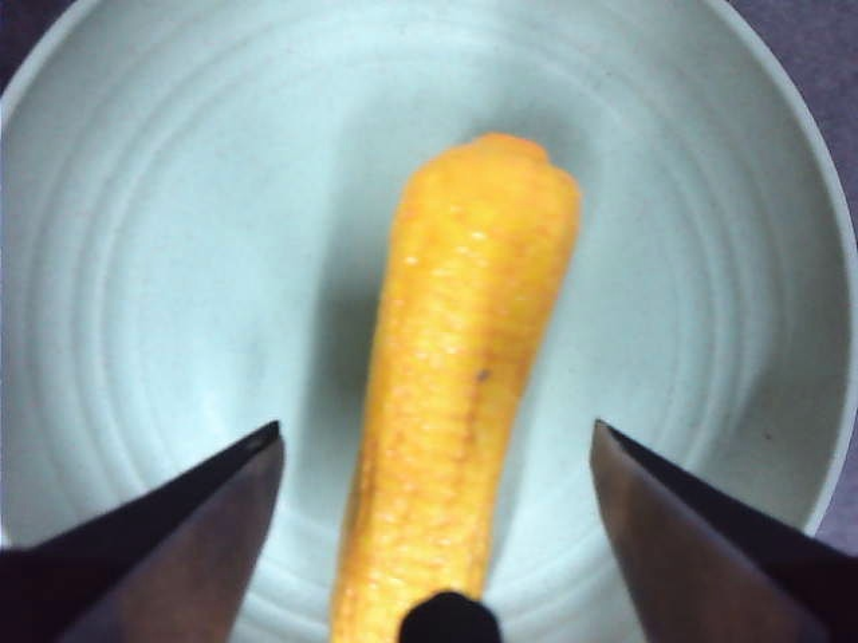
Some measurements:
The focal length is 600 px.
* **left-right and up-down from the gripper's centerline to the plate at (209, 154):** 5.7 centimetres to the left and 5.6 centimetres up.
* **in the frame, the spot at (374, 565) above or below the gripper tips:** Below.
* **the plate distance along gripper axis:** 4.0 centimetres.
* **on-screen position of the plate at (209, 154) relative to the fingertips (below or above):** Above.
